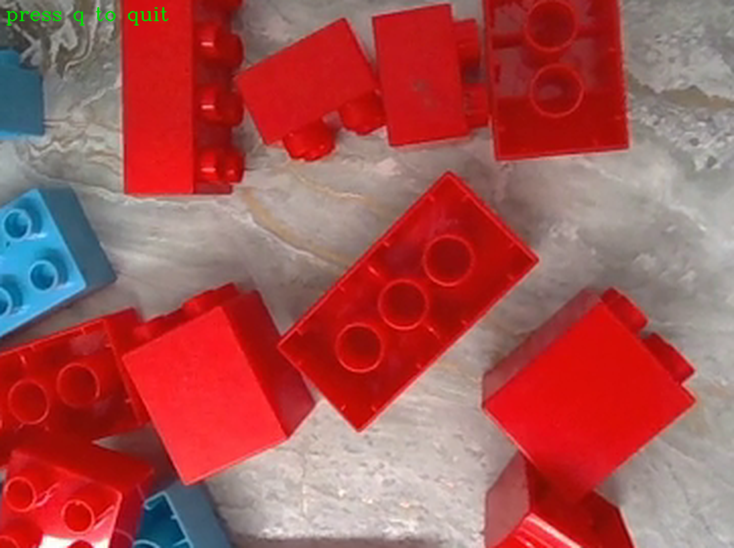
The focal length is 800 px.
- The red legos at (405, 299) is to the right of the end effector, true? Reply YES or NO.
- YES
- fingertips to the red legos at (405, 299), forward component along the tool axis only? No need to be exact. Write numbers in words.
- eleven centimetres
